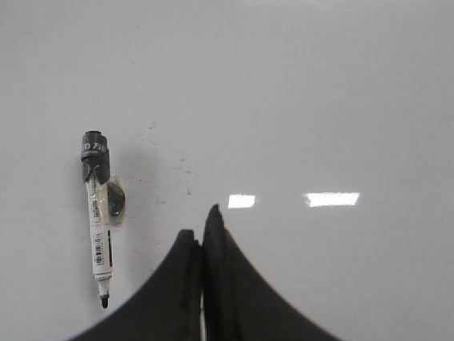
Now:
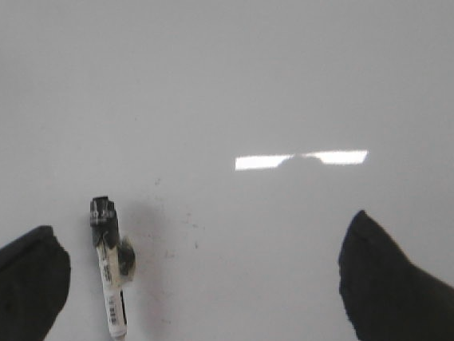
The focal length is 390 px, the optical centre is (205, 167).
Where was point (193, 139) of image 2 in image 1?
[190, 86]
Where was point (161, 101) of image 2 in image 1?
[160, 48]
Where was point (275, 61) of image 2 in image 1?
[274, 16]
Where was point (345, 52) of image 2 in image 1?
[342, 10]
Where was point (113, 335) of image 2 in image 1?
[97, 276]
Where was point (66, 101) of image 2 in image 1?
[65, 43]
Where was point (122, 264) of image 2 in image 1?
[111, 205]
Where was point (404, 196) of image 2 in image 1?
[402, 149]
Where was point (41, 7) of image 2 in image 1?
out of view
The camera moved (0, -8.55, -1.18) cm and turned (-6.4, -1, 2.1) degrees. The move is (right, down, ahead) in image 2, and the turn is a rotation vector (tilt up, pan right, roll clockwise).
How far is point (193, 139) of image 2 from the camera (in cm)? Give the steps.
Same point in image 1: (190, 86)
Lens distortion: small
Corrected for the turn = (190, 86) rotated by (6.4, 1, -2.1) degrees = (193, 40)
Disparity in y = 40 - 139 = -99 px
Pixels from centre = 40 - 167 = -127 px
Depth = (focal length * move down - pixels from centre * move ahead) / disparity = (390 * (-8.55) - (-127) * (-1.18)) / (-99) = (-3334.5 - 149.86) / (-99) = -3484.36 / (-99) = 35.2 cm
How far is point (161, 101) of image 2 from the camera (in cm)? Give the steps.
Same point in image 1: (160, 48)
Lens distortion: small
Corrected for the turn = (160, 48) rotated by (6.4, 1, -2.1) degrees = (160, 1)
Disparity in y = 1 - 101 = -100 px
Pixels from centre = 1 - 167 = -166 px
Depth = (focal length * move down - pixels from centre * move ahead) / disparity = (390 * (-8.55) - (-166) * (-1.18)) / (-100) = (-3334.5 - 195.88) / (-100) = -3530.38 / (-100) = 35.3 cm
